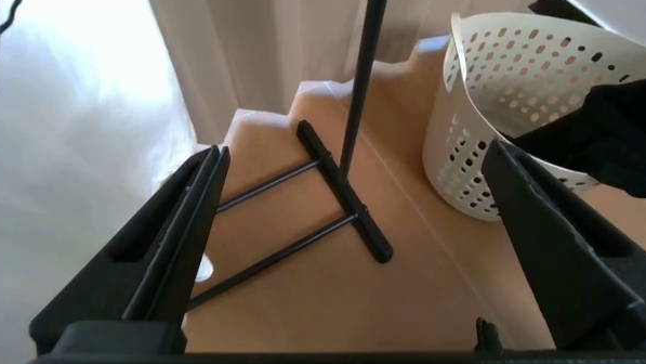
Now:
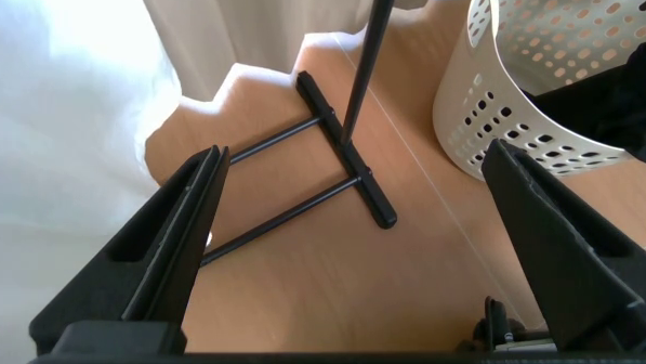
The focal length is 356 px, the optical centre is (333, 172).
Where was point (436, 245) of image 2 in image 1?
[432, 278]
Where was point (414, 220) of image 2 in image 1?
[410, 254]
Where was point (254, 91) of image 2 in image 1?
[257, 136]
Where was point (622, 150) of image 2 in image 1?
[586, 174]
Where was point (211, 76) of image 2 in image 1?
[220, 124]
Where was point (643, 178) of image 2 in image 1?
[624, 211]
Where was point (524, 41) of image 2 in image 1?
[500, 91]
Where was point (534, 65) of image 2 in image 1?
[511, 111]
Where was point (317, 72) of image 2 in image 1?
[314, 118]
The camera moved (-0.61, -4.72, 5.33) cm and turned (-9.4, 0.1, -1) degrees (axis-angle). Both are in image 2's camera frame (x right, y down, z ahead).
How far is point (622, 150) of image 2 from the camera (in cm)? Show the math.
In image 1: (586, 174)
Lens distortion: small
Without the rotation = (586, 174) rotated by (9.4, -0.1, 1) degrees = (588, 120)
Disparity in x = 588 - 622 = -34 px
Pixels from centre = 588 - 333 = 255 px
Depth = (focal length * move right - pixels from centre * move ahead) / disparity = (356 * (-0.61) - 255 * 5.33) / (-34) = (-217.16 - 1359.15) / (-34) = -1576.31 / (-34) = 46.4 cm
